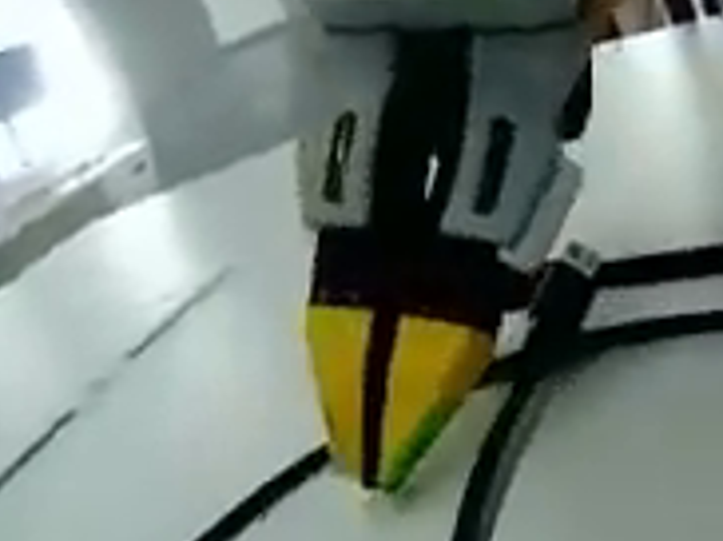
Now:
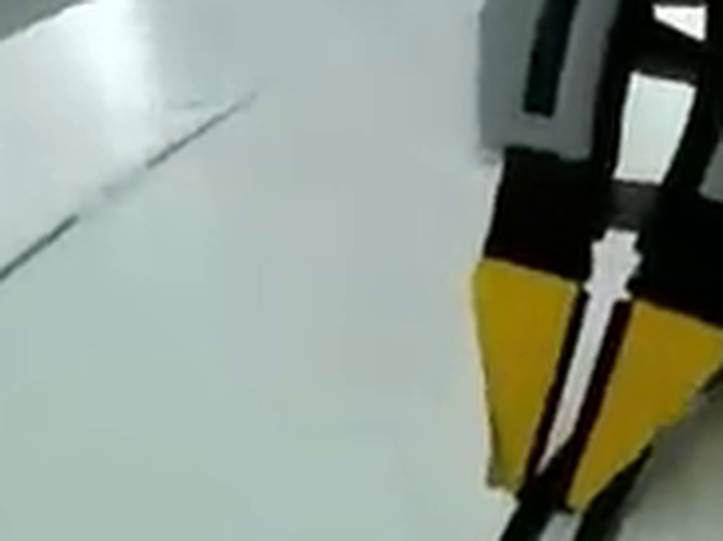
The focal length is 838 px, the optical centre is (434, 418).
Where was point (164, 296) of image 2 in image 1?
[134, 456]
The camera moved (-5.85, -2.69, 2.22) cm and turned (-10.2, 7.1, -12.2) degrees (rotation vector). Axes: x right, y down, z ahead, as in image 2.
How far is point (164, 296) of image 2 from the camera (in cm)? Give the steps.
Match in image 1: (134, 456)
Lens distortion: too large to triangulate
Estimated depth ≈ 26.9 cm
